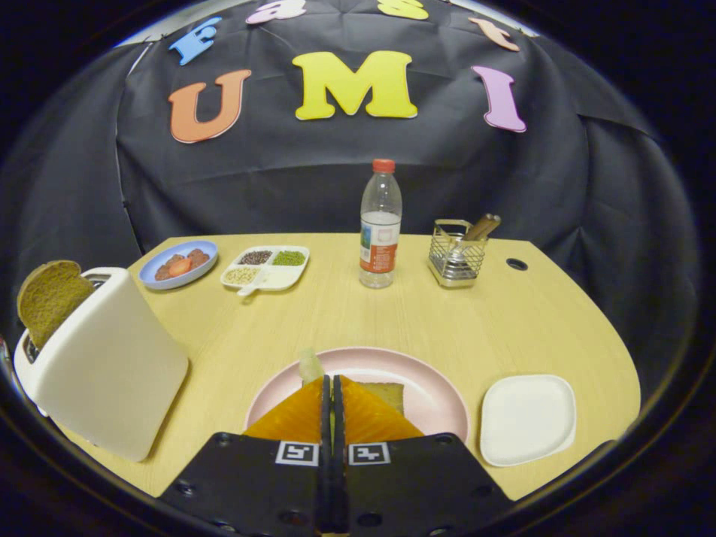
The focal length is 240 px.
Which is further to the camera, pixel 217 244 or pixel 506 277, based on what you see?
pixel 217 244

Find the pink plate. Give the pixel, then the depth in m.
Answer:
(433,395), 0.218 m

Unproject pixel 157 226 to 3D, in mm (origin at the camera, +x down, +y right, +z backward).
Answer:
(-193, -767, -680)

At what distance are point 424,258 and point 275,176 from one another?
52.0cm

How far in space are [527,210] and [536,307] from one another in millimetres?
552

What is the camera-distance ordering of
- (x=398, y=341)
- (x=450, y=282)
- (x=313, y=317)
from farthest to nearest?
(x=450, y=282), (x=313, y=317), (x=398, y=341)

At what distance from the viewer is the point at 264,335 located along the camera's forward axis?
31.7cm

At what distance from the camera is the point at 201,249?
52.5 cm

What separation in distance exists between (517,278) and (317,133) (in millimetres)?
698

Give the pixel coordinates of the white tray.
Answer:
[526, 418]

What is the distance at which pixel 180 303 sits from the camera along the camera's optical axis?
35.7 cm

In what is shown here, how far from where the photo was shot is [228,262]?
502 mm

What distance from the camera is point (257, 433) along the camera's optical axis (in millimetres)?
69

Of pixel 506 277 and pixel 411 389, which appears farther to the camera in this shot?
pixel 506 277

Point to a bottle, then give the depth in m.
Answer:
(379, 226), 0.367 m

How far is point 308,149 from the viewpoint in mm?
637

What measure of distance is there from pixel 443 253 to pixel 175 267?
0.56 m

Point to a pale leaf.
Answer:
(310, 365)

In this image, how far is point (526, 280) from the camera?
43.7 centimetres

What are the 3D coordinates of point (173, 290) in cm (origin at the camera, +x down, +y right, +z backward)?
(5.0, -37.7, -38.9)

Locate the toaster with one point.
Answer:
(106, 365)

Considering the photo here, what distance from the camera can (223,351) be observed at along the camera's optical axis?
0.28 meters
